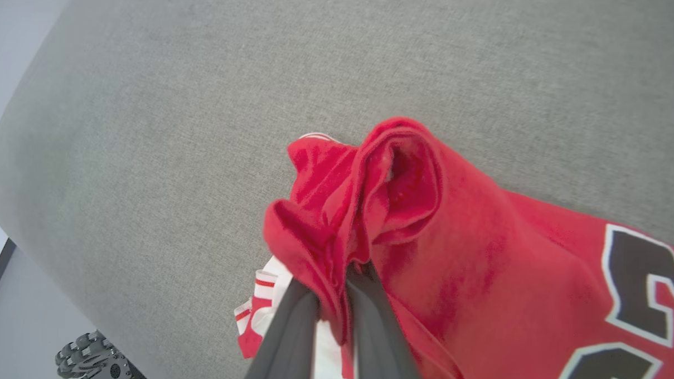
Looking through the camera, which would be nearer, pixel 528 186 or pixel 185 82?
pixel 528 186

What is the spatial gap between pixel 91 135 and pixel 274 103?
20.7 cm

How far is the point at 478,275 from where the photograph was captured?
0.481 feet

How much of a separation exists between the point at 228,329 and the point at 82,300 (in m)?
0.16

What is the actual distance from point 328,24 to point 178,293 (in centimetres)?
24.1

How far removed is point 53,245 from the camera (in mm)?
268

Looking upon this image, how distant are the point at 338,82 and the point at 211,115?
4.27 inches

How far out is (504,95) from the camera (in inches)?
6.81

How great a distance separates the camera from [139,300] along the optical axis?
0.22 m

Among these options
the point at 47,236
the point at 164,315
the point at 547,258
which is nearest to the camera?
the point at 547,258

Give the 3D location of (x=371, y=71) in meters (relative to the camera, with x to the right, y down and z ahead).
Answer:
(0.024, -0.085, 0.198)

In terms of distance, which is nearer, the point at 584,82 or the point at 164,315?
the point at 584,82

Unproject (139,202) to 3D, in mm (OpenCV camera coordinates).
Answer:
(-170, 11, 232)

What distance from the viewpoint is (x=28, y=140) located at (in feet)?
1.01

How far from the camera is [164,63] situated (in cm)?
25.7

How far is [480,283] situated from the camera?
0.15 metres

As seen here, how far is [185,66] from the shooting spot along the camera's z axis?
0.813 feet

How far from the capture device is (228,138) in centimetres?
21.5

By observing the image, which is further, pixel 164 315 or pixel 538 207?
pixel 164 315

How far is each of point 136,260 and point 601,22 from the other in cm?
38.5

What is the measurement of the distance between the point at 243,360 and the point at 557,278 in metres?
0.20

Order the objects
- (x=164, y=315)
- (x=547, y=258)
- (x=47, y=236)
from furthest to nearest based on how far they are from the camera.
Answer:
(x=47, y=236)
(x=164, y=315)
(x=547, y=258)

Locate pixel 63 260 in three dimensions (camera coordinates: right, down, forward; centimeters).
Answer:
(-27.1, 7.0, 26.0)
